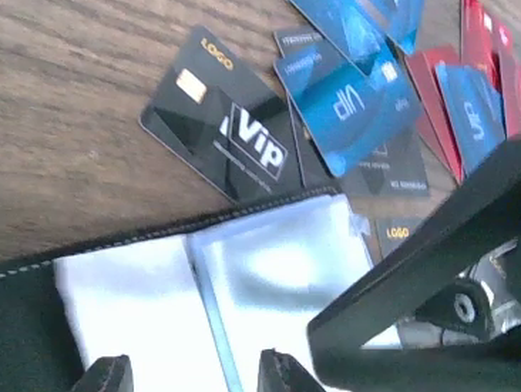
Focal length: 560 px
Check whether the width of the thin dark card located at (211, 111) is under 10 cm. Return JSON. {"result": true}
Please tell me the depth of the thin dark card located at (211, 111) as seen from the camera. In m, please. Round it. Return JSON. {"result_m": 0.20}
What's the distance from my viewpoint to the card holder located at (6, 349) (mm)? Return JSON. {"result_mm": 138}
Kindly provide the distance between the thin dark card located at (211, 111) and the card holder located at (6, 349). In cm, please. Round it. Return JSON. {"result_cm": 11}
